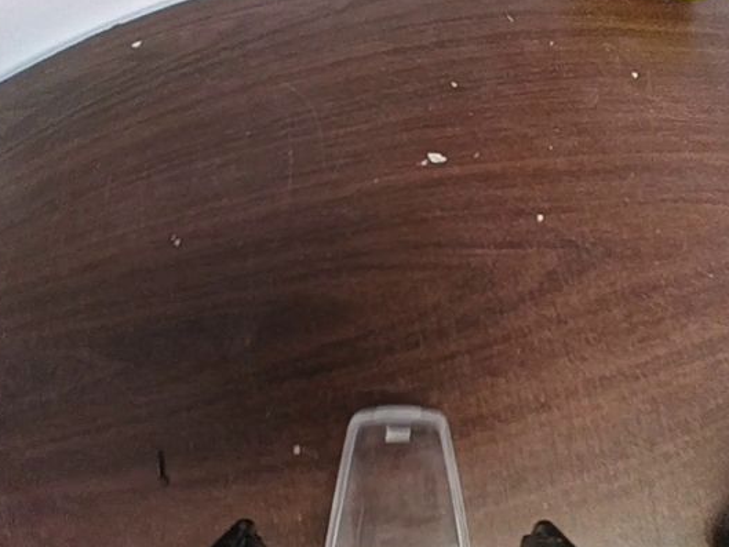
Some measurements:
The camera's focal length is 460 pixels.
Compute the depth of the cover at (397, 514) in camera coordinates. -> 163 mm
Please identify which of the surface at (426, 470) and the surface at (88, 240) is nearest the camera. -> the surface at (426, 470)
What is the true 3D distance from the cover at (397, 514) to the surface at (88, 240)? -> 199 mm
